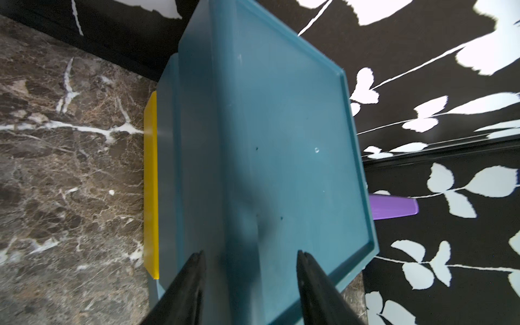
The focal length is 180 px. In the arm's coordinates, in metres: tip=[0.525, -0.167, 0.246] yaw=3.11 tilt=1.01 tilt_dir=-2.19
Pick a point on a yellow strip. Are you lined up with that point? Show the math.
Yellow strip: pixel (150, 183)
Spot straight below the gripper: (255, 260)
Gap right in the image ≈ -0.022 m
Gap up in the image ≈ 0.059 m
Image right, in the arm's axes = (cos(yaw), sin(yaw)) = (cos(3.11), sin(3.11)) = (-1.000, 0.032)
Image up, in the arm's axes = (-sin(yaw), cos(yaw)) = (-0.032, -1.000)
Move = gap right * image right + gap up * image up = -0.022 * (-1.000, 0.032) + 0.059 * (-0.032, -1.000) = (0.020, -0.060) m
New position = tip + move = (0.525, -0.167) + (0.020, -0.060) = (0.545, -0.227) m
Length of the move = sqrt(0.020^2 + (-0.060)^2) = 0.063 m
Lined up (within 0.02 m)? 0.063 >= 0.02, so no
